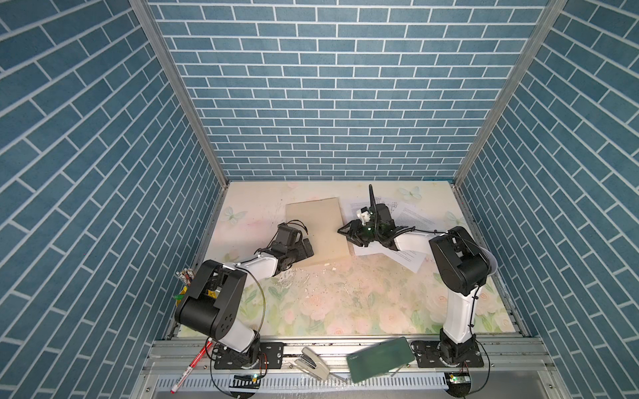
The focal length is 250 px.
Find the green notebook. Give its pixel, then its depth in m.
(371, 361), 0.738 m
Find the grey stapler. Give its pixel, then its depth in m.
(309, 361), 0.724 m
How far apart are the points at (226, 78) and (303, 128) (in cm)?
33.1
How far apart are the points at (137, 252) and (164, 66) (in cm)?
61.7
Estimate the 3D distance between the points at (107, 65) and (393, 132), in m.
0.949
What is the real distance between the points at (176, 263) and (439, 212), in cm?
109.4
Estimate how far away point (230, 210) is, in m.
1.124
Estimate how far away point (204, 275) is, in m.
0.483
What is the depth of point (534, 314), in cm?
80.9
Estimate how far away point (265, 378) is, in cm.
71.8
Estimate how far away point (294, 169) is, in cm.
123.6
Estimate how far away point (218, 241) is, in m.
1.033
